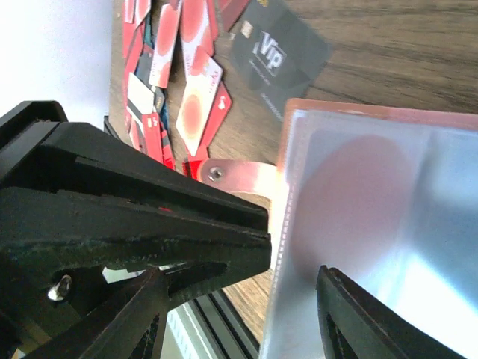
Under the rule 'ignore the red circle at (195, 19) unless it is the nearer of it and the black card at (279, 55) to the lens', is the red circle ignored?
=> yes
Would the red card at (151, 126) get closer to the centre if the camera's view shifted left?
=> yes
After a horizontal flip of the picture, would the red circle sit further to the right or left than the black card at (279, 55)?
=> right
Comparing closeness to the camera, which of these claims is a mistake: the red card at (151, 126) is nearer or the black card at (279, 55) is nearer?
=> the red card is nearer
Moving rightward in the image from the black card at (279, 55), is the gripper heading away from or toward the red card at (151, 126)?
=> away from
